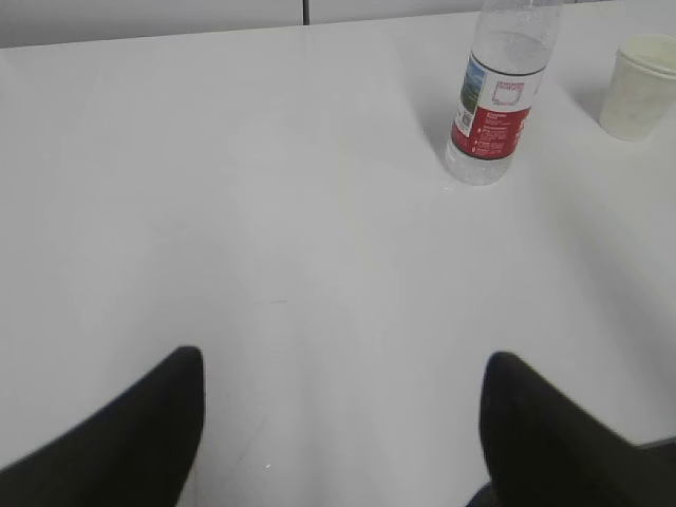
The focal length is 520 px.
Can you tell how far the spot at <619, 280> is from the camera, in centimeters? around 41.9 cm
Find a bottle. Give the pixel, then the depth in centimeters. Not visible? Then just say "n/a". <498, 100>, 44.1 cm
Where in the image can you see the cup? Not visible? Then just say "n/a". <639, 87>
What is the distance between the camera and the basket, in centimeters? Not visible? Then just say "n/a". n/a
